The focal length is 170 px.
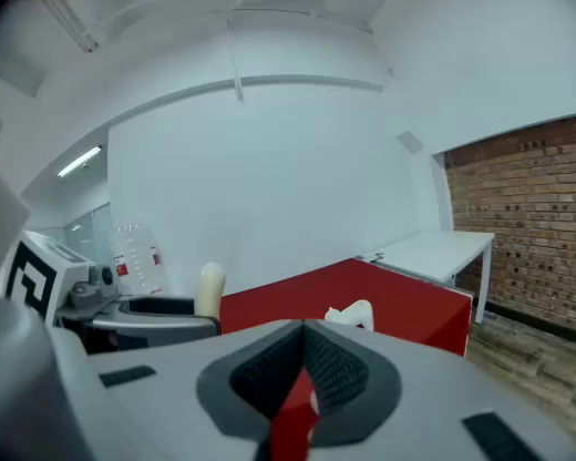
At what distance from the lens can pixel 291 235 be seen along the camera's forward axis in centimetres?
107.9

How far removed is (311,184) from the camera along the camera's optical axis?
1.096 metres

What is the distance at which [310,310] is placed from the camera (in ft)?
2.117

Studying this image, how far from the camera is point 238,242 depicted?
1.023 m

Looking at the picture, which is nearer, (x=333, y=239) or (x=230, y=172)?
(x=230, y=172)

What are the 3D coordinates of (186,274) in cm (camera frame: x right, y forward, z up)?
(-64.7, 96.7, -27.3)

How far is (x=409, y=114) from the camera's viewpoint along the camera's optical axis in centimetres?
113.1

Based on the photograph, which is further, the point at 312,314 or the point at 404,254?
the point at 404,254

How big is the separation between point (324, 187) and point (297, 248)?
45.2 centimetres

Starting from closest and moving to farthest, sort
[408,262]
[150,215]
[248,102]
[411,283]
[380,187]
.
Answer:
[411,283]
[408,262]
[150,215]
[248,102]
[380,187]

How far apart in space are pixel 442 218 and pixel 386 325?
1338 millimetres

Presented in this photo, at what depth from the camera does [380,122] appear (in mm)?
1194

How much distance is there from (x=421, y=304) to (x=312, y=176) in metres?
0.942

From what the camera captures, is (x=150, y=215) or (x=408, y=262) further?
(x=150, y=215)

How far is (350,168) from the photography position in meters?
1.145

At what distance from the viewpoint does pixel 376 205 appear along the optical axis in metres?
1.189

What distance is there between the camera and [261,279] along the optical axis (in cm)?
105.3

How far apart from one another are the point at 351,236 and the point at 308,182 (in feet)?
1.616

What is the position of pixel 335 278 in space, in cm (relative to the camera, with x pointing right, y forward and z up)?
(26.2, 89.1, -27.0)

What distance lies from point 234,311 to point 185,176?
2.797ft

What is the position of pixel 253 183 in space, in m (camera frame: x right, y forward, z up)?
(-0.220, 1.030, 0.296)

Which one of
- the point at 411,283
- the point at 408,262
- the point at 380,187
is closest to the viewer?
the point at 411,283

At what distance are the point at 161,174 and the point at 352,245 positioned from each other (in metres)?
1.391
